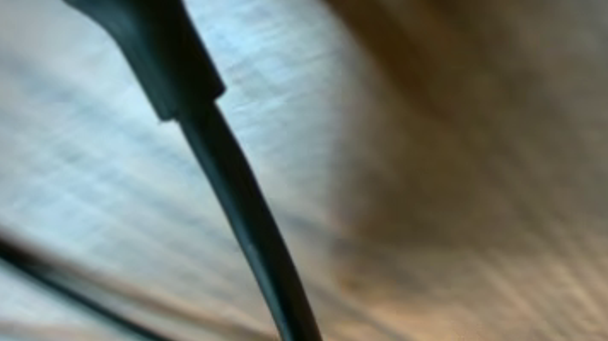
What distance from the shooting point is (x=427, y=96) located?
70mm

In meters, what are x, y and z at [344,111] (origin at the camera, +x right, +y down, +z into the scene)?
(0.005, -0.008, 0.074)

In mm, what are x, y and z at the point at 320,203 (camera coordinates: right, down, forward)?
(3, 5, 87)

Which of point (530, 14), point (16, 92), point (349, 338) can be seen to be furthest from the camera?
point (349, 338)

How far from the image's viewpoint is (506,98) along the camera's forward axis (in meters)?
0.068

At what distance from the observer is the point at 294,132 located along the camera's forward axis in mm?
78

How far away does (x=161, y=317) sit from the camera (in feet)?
0.394

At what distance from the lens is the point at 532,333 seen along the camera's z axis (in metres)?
0.105

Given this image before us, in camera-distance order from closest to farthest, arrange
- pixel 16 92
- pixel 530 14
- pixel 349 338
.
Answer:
pixel 530 14 → pixel 16 92 → pixel 349 338

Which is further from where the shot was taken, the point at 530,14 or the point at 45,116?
the point at 45,116

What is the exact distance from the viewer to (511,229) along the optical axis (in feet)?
0.277

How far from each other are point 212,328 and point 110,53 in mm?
67

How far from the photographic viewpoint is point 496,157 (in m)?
0.075

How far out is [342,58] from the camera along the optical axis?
68mm

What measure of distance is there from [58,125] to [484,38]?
0.061 metres

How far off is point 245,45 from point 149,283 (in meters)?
0.061

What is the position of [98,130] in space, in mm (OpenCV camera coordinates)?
(-30, -6, 83)

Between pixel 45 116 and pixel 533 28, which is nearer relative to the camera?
pixel 533 28

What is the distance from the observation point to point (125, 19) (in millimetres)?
54

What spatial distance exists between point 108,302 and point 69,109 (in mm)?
53

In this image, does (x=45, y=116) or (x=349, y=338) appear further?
(x=349, y=338)
